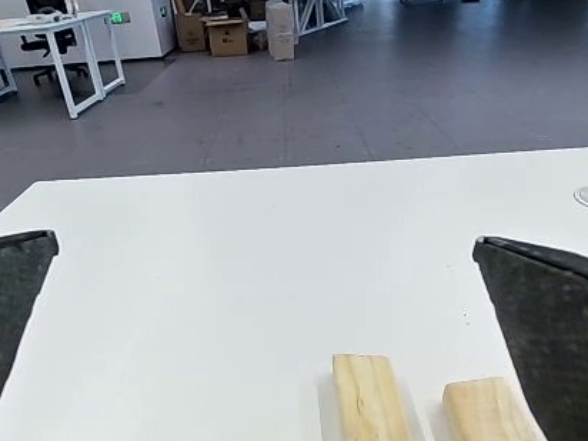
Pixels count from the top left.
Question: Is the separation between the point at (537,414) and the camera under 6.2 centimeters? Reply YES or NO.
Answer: NO

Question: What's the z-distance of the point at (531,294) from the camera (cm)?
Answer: It's about 8.0 centimeters away.

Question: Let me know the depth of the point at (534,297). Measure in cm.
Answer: It's about 7.9 centimeters away.

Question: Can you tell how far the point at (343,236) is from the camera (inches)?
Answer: I'd estimate 17.7 inches.

